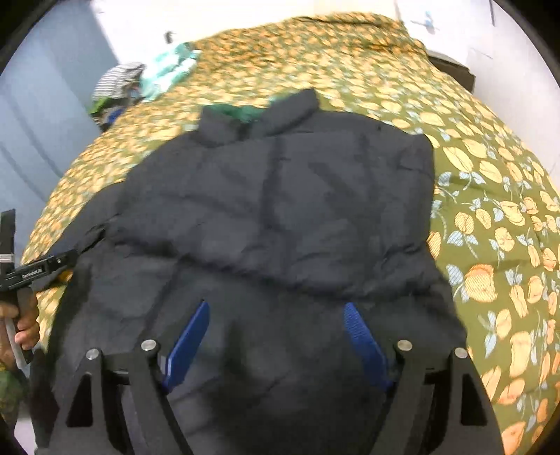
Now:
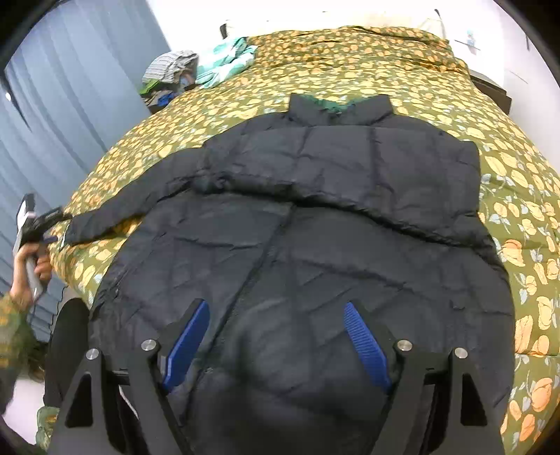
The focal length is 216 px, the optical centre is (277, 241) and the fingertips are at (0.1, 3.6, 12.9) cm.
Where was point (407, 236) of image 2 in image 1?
[310, 299]
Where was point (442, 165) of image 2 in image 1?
[374, 178]
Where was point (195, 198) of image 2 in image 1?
[108, 250]
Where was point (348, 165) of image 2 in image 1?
[236, 203]
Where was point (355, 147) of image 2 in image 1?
[251, 172]
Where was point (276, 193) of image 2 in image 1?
[161, 249]
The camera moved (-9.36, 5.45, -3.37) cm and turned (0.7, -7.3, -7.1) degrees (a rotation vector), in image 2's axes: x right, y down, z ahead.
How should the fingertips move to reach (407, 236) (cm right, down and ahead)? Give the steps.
Match in image 1: (310, 299)
Lens distortion: too large to triangulate
Estimated depth ≈ 18.7 cm
Right of the camera ≈ 13.0 cm
Down from the camera ≈ -0.5 cm
From the fingertips = (right, down, depth) − fingertips = (13.0, -0.5, 18.7) − (0.1, 3.6, 12.9) = (12.9, -4.1, 5.8) cm
If I closed now, would that point be between the fingertips? no
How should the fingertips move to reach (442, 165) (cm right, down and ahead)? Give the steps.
Match in image 1: (374, 178)
Lens distortion: too large to triangulate
Estimated depth ≈ 20.7 cm
Right of the camera ≈ 21.8 cm
Down from the camera ≈ -10.0 cm
From the fingertips = (right, down, depth) − fingertips = (21.8, -10.0, 20.7) − (0.1, 3.6, 12.9) = (21.7, -13.6, 7.8) cm
If I closed now, would that point be between the fingertips? no
